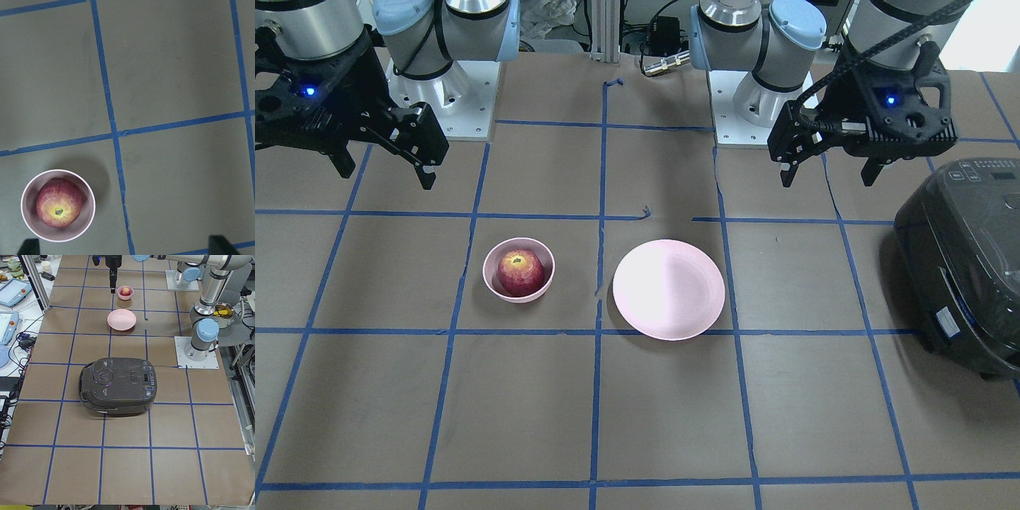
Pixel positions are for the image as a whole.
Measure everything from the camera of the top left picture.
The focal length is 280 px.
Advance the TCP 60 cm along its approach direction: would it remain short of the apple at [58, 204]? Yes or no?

no

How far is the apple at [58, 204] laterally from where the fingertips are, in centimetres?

left: 8.2 cm

